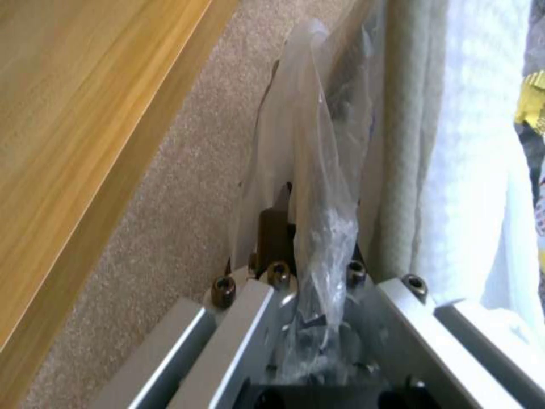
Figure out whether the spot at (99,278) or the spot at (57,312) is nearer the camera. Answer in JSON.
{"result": "spot at (57,312)"}

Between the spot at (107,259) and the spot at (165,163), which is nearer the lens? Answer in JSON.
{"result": "spot at (107,259)"}

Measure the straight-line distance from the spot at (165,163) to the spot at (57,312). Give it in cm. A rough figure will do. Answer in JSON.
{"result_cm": 18}

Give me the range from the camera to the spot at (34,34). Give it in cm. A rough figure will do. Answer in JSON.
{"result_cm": 28}

